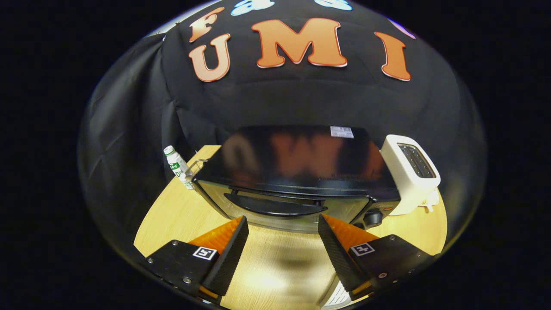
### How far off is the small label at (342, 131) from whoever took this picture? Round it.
About 26 cm from the camera.

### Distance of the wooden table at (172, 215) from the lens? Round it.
34 cm.

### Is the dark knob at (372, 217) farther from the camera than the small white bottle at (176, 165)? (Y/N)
N.

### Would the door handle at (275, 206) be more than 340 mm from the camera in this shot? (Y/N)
N.

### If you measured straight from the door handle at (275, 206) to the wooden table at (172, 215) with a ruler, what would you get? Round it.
Estimated: 42 cm.

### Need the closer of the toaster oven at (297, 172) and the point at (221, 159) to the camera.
The toaster oven at (297, 172) is closer to the camera.

